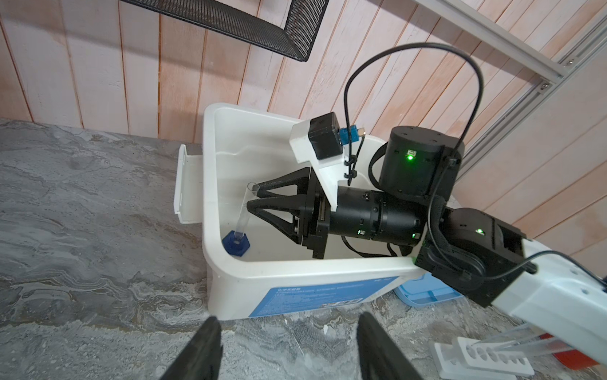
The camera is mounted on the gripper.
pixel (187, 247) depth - 35.7 centimeters.
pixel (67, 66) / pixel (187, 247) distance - 31.8 centimeters.
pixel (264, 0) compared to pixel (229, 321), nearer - Pixel (229, 321).
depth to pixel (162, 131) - 46.5 centimeters.
